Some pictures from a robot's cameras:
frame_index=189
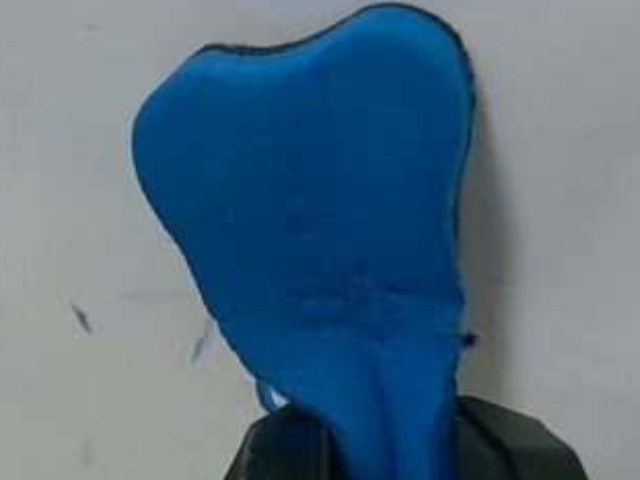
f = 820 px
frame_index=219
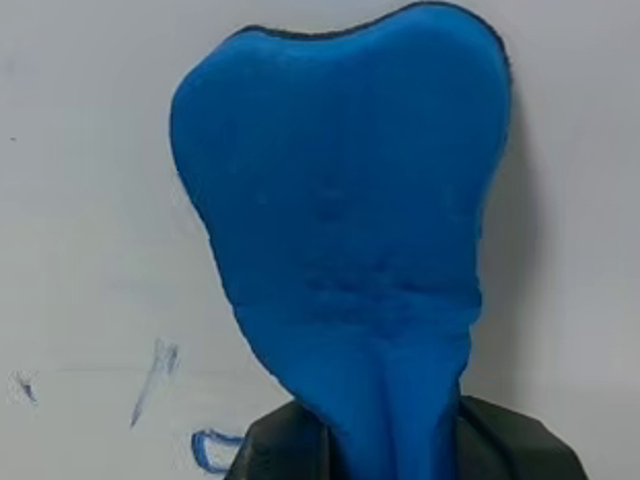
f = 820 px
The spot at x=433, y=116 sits 8.7 cm from the camera.
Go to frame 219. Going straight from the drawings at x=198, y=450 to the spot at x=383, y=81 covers 8.1 cm.
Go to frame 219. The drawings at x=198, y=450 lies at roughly 14.0 cm from the camera.
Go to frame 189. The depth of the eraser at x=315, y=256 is 9.2 cm.
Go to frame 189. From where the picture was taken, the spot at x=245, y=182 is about 9.1 cm away.
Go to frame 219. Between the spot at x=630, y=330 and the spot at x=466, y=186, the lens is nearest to the spot at x=466, y=186.
